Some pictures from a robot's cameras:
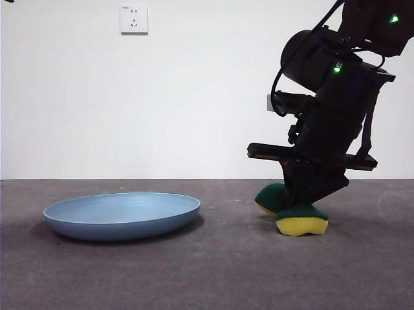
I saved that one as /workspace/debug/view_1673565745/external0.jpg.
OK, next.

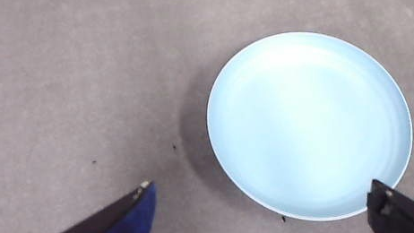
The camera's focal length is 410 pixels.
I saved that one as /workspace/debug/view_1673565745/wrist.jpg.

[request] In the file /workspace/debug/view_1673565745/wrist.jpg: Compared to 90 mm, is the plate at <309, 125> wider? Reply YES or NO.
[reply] YES
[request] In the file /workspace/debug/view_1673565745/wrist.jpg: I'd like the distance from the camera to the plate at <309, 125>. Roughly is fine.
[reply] Its depth is about 416 mm.
